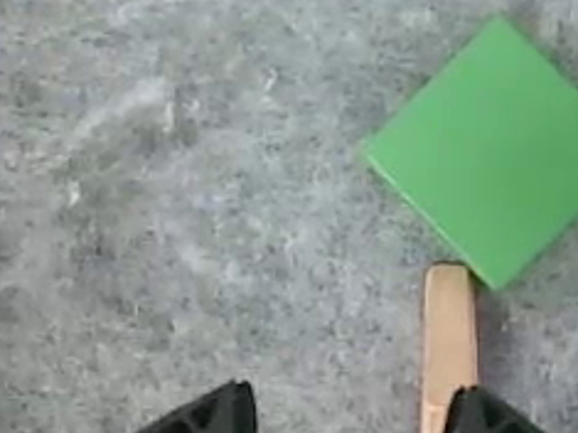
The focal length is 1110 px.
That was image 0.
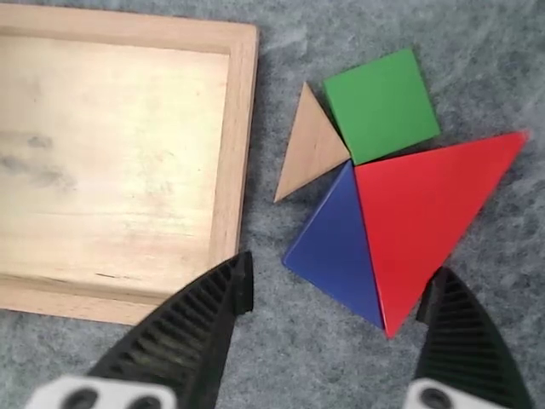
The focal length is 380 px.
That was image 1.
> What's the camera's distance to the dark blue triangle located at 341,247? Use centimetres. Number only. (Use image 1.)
14.9
